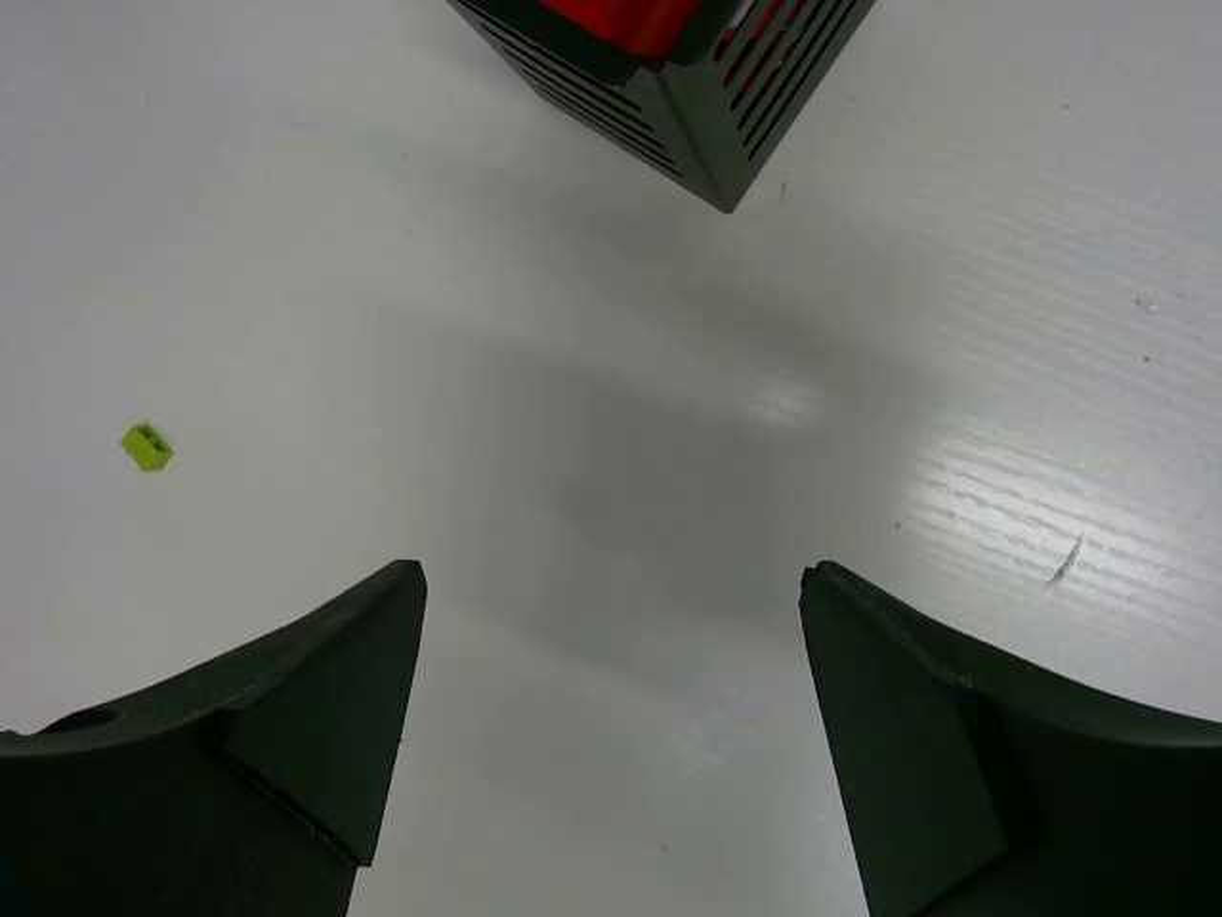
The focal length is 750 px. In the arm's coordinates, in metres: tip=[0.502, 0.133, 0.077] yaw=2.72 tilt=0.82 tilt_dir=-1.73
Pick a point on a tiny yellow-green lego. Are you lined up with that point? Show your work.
Tiny yellow-green lego: at (146, 447)
Where the gripper would land, going straight down: (692, 516)
Gap right in the picture ≈ -0.208 m
Gap up in the picture ≈ 0.021 m
Picture right, in the arm's axes = (cos(yaw), sin(yaw)) = (cos(2.72), sin(2.72)) = (-0.912, 0.409)
Picture up, in the arm's axes = (-sin(yaw), cos(yaw)) = (-0.409, -0.912)
Move = gap right · picture right + gap up · picture up = -0.208 · (-0.912, 0.409) + 0.021 · (-0.409, -0.912) = (0.181, -0.104) m
Target = tip + move = (0.502, 0.133) + (0.181, -0.104) = (0.683, 0.029) m
Length of the move = √(0.181² + (-0.104)²) = 0.209 m
Lined up (within 0.02 m)? 0.209 ≥ 0.02, so no
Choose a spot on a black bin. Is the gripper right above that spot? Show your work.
Black bin: at (701, 113)
Where the gripper would land, going straight down: (692, 516)
Gap right in the picture ≈ 0.016 m
Gap up in the picture ≈ 0.092 m
Picture right, in the arm's axes = (cos(yaw), sin(yaw)) = (cos(2.72), sin(2.72)) = (-0.912, 0.409)
Picture up, in the arm's axes = (-sin(yaw), cos(yaw)) = (-0.409, -0.912)
Move = gap right · picture right + gap up · picture up = 0.016 · (-0.912, 0.409) + 0.092 · (-0.409, -0.912) = (-0.052, -0.077) m
Target = tip + move = (0.502, 0.133) + (-0.052, -0.077) = (0.450, 0.056) m
Length of the move = √((-0.052)² + (-0.077)²) = 0.093 m
Lined up (within 0.02 m)? 0.093 ≥ 0.02, so no
